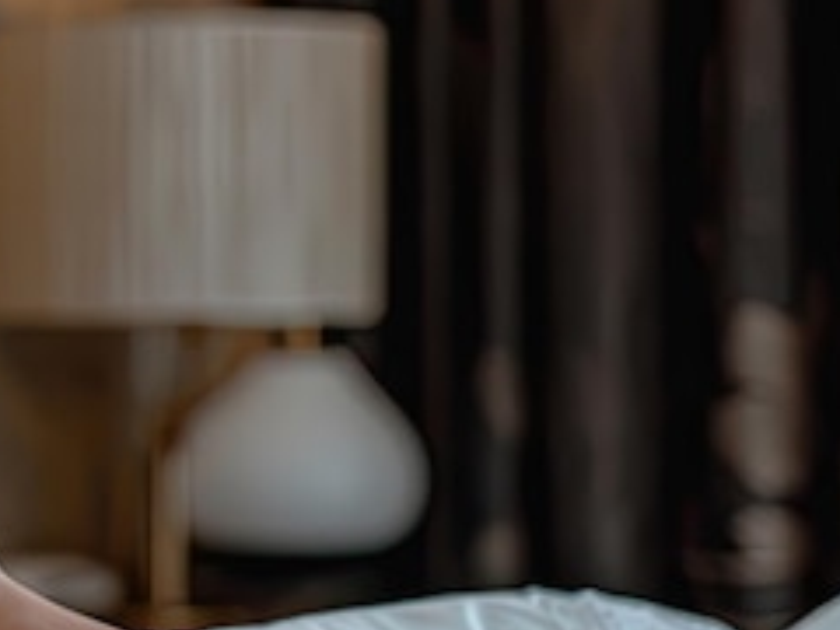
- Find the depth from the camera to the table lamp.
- 3.70m
